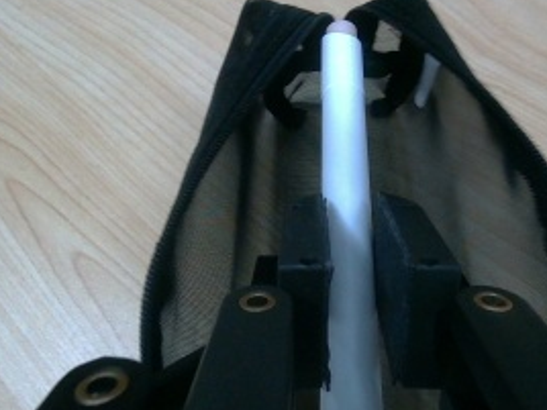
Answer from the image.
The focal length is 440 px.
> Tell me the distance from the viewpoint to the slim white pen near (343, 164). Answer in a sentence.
I'd say 117 mm.
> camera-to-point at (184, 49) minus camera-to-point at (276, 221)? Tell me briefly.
By about 42 mm.
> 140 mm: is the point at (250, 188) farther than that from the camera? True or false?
True.
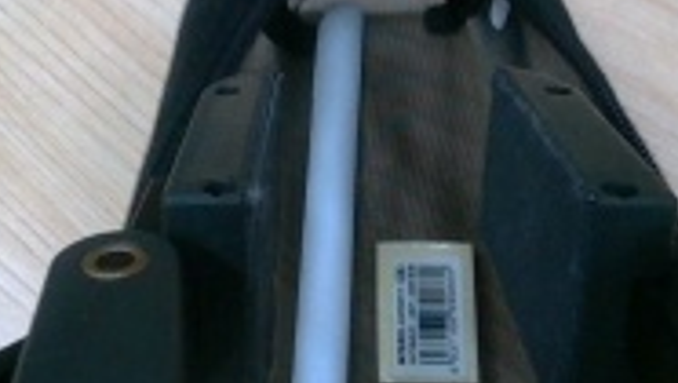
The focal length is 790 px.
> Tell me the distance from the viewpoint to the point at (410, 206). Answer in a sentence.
I'd say 207 mm.
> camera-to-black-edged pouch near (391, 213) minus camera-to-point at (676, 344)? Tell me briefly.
By about 133 mm.
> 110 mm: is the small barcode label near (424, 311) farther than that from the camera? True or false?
True.
